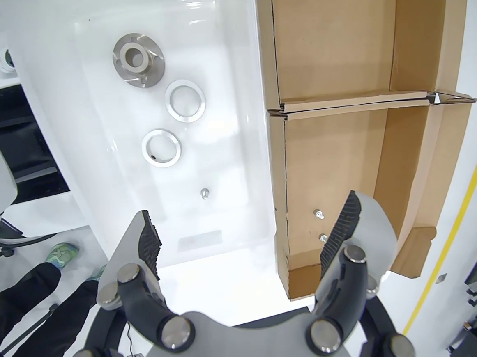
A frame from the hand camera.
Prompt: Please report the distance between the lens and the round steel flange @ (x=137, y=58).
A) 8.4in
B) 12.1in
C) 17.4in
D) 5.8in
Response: A) 8.4in

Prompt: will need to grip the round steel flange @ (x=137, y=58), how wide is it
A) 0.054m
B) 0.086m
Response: A) 0.054m

